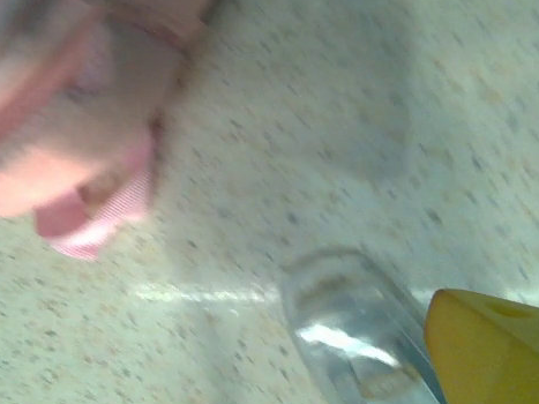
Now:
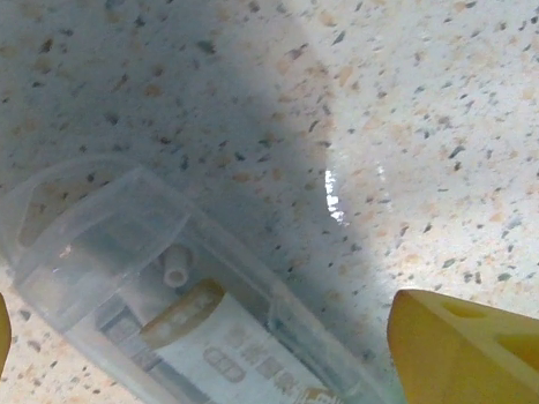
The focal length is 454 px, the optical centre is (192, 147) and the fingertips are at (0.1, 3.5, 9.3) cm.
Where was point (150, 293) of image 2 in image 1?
[369, 363]
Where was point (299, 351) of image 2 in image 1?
out of view
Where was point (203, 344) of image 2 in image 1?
out of view
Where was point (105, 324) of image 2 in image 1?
[332, 373]
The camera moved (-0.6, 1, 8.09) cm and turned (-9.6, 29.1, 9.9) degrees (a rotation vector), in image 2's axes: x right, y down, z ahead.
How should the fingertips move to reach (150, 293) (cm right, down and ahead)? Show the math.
In image 1: (369, 363)
Lens distortion: small
Corrected for the turn = (369, 363) rotated by (9.6, -29.1, -9.9) degrees = (151, 253)
Parallax in y = 253 - 293 = -40 px
Pixels from centre = 253 - 147 = 106 px
Depth = (focal length * move down - pixels from centre * move ahead) / parallax = (454 * 1 - 106 * 8.09) / (-40) = (454 - 857.54) / (-40) = -403.54 / (-40) = 10.1 cm
Right of the camera = (x - centre x) * depth / focal length = (150 - 192) * 10.1 / 454 = -0.9 cm
Down from the camera = (y - centre y) * depth / focal length = (293 - 147) * 10.1 / 454 = 3.2 cm
Offset = (right, down, depth) - fingertips = (-0.9, 3.2, 10.1) - (0.1, 3.5, 9.3) = (-1.0, -0.3, 0.8) cm
Between the fingers? maybe
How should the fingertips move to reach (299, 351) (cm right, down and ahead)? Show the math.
In image 1: out of view, so can't triangulate
Estimated depth: about 10.8 cm
Right of the camera = (x - centre x) * depth / focal length = (299 - 192) * 10.8 / 454 = 2.5 cm
Down from the camera = (y - centre y) * depth / focal length = (351 - 147) * 10.8 / 454 = 4.9 cm
Offset = (right, down, depth) - fingertips = (2.5, 4.9, 10.8) - (0.1, 3.5, 9.3) = (2.4, 1.4, 1.5) cm
Between the fingers? no
